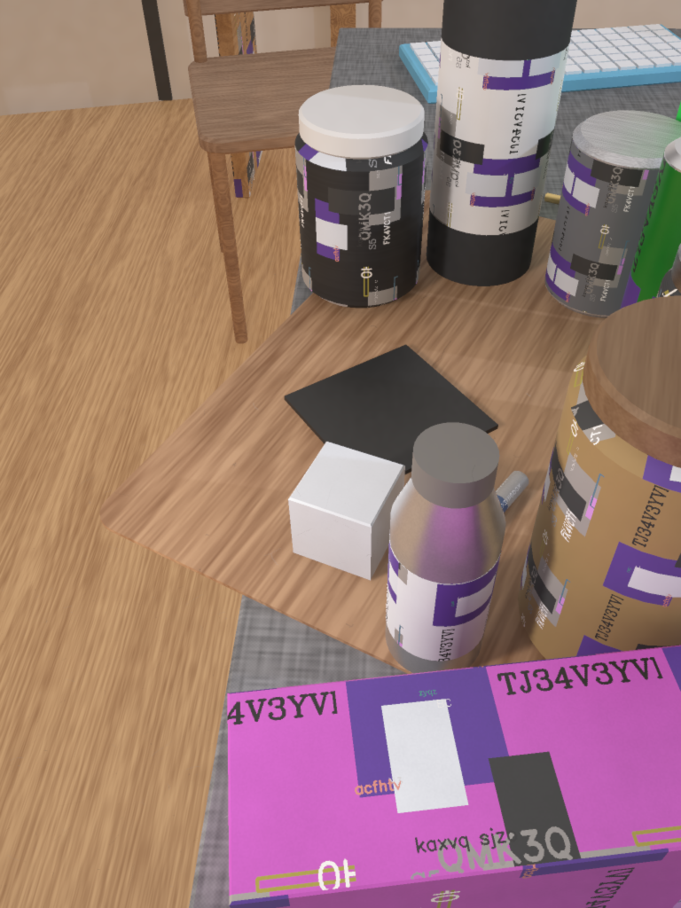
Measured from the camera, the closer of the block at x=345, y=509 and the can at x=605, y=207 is the block.
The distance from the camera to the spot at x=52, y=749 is 112.2 cm.
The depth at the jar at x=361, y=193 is 47.7 cm.
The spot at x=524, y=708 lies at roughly 26.6 cm from the camera.
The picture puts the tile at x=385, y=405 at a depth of 46.9 cm.
